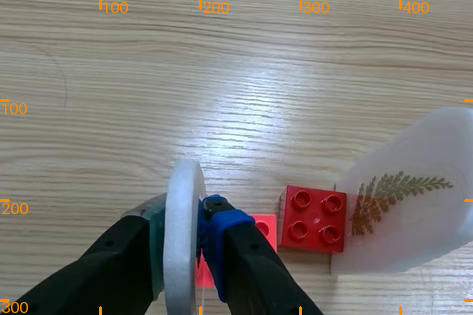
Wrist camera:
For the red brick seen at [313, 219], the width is 3 centimetres.
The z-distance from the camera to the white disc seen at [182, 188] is 10 centimetres.
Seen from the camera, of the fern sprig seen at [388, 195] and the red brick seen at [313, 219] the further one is the red brick.
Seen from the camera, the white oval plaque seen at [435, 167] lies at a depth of 11 centimetres.
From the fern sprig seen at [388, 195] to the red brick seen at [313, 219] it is 5 centimetres.
